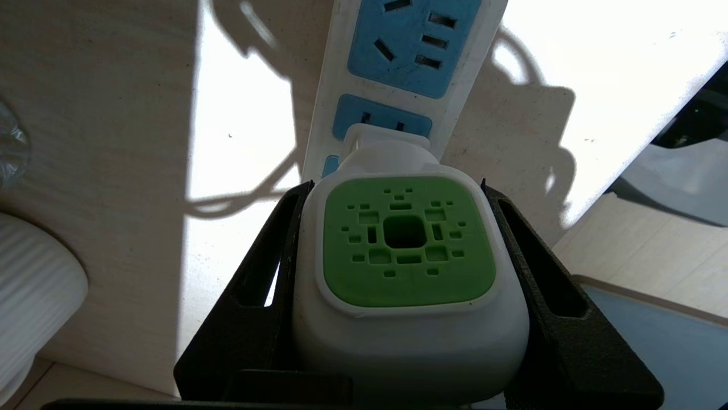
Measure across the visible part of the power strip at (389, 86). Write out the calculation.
Real size ≈ 5.5 cm
Endpoints: (320, 74), (465, 101)
Size in the image = sqrt((465 - 320)^2 + (101 - 74)^2) = 147 px
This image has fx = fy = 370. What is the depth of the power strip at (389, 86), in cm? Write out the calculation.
Distance = focal length * real size / size in the image = 370 * 5.5 / 147 = 13.8 cm
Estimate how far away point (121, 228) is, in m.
0.24
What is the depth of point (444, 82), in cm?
13.4
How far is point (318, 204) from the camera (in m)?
0.09
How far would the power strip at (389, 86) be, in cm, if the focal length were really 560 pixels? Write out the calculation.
Distance = focal length * real size / size in the image = 560 * 5.5 / 147 = 21.0 cm
